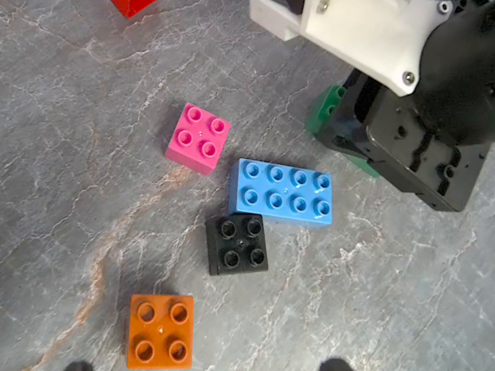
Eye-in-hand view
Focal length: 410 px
To head to the pink square at (x=200, y=132), should the black square at (x=237, y=242) move down or up in the image? -> up
Move the orange square brick at (x=160, y=348), not the camera: which way, horizontally, gets it centred in the image? -> right
What camera-frame translation would place the black square at (x=237, y=242) exactly where the orange square brick at (x=160, y=348) is (left/right, up/down, forward/back)? (in centimetres) -> left by 4.2, down by 4.0, back by 4.3
Robot gripper fingers open to 5 centimeters: is the pink square at (x=200, y=132) too wide to fit between them? Answer yes or no. -> No.
Can you tell me if the orange square brick at (x=160, y=348) is narrow enough for a gripper that opens to 6.9 centimeters? Answer yes or no. -> Yes.
